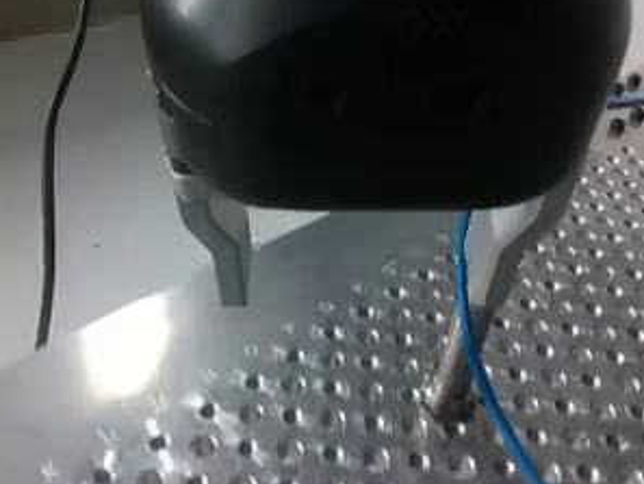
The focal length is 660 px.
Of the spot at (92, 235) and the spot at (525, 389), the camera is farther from the spot at (92, 235).
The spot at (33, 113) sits 184.7 cm from the camera.
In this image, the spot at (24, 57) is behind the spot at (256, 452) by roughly 192.6 cm.
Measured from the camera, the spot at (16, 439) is 20.9 cm away.
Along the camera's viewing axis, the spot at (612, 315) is 28.5 cm out.
